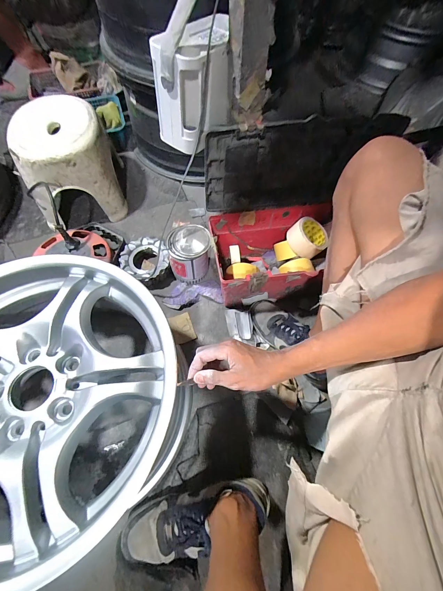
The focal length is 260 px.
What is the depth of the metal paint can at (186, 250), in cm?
68.7
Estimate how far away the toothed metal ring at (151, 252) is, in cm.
72.6
